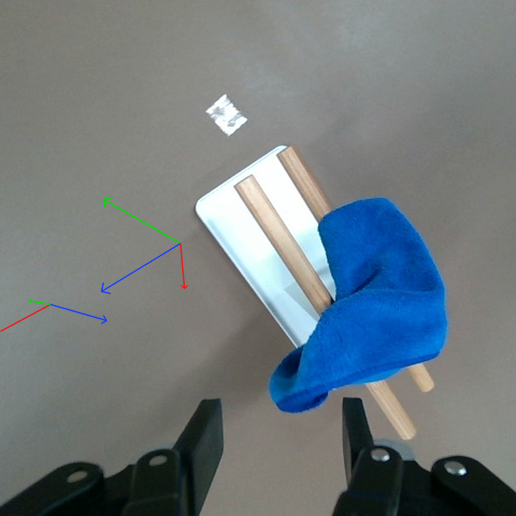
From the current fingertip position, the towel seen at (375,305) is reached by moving 51mm to the right, 28mm up and 90mm forward.
